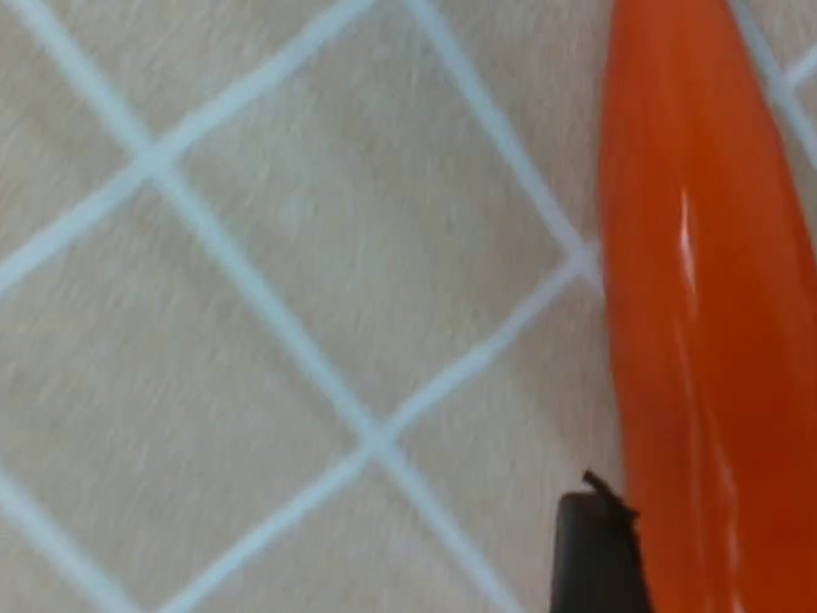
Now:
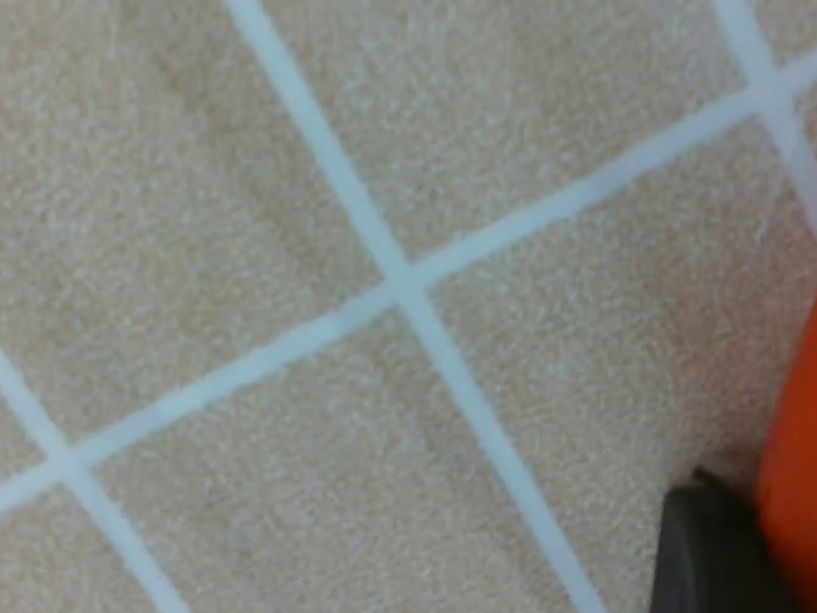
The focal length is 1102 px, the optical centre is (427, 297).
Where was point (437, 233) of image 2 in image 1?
[172, 111]
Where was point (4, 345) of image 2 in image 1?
out of view
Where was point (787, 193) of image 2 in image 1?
[426, 45]
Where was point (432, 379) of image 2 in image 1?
[192, 233]
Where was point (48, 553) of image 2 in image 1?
out of view
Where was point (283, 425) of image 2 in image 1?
[76, 293]
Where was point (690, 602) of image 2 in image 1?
on the gripper
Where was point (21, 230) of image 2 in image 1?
out of view
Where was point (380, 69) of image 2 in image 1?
out of view
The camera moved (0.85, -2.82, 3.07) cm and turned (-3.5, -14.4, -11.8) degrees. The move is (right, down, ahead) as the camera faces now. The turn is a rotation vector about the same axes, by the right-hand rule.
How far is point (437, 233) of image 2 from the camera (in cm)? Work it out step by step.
In image 1: (172, 111)
Lens distortion: small
Without the rotation = (172, 111) rotated by (3.5, 14.4, 11.8) degrees = (500, 26)
Disparity in y = 26 - 233 = -207 px
Pixels from centre = 26 - 297 = -271 px
Depth = (focal length * move down - pixels from centre * move ahead) / disparity = (1102 * (-2.82) - (-271) * 3.07) / (-207) = (-3107.64 - (-831.97)) / (-207) = -2275.67 / (-207) = 11.0 cm
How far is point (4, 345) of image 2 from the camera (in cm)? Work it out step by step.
In image 1: out of view, so can't triangulate
Depth by eye: about 11.2 cm
